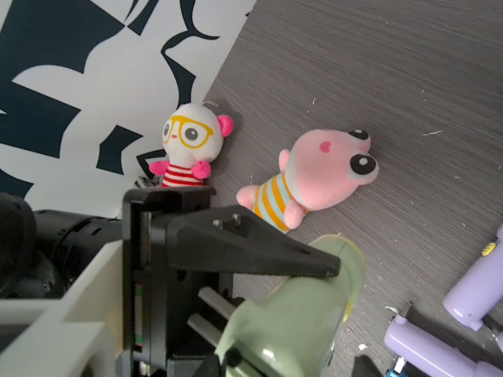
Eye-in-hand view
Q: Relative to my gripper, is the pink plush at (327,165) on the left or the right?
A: right
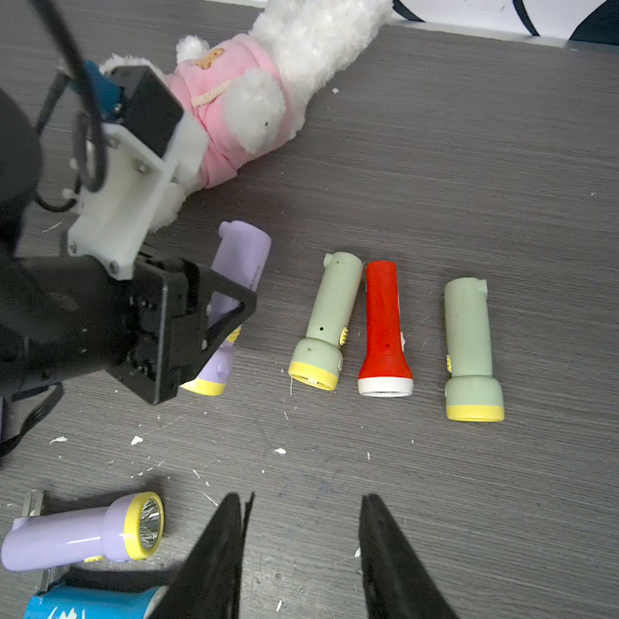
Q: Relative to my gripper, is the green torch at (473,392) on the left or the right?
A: right
